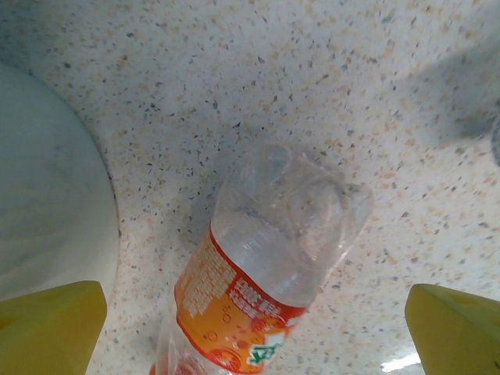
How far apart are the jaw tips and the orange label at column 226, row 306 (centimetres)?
2.6cm.

